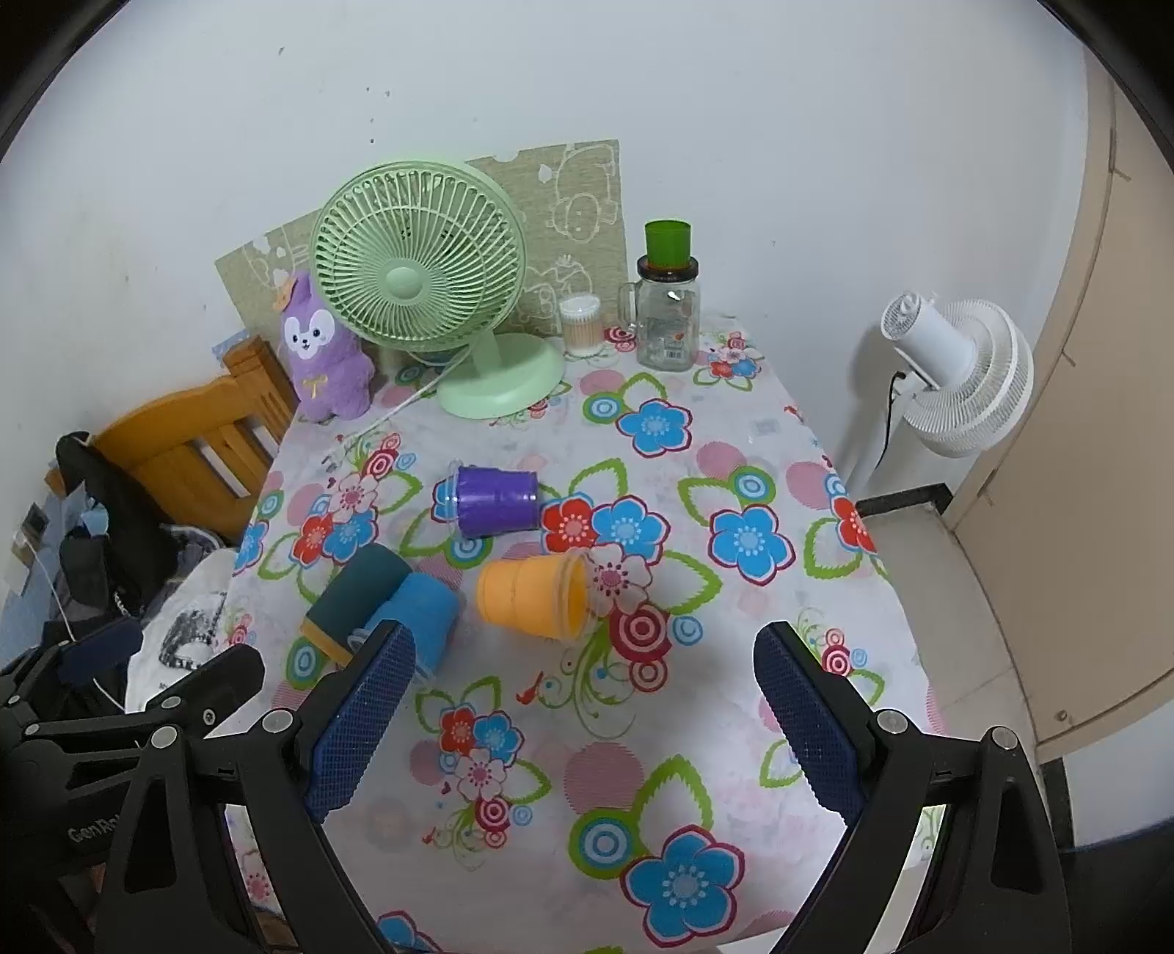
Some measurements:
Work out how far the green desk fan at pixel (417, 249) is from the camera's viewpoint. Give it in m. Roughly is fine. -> approximately 0.33 metres
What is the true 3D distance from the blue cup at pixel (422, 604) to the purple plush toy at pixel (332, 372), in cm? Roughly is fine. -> approximately 39 centimetres
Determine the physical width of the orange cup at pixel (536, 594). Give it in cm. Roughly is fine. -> approximately 6 centimetres
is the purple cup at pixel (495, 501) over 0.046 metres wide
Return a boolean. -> true
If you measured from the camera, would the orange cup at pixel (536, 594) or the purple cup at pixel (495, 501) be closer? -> the orange cup
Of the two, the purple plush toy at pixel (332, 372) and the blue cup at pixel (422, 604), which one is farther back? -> the purple plush toy
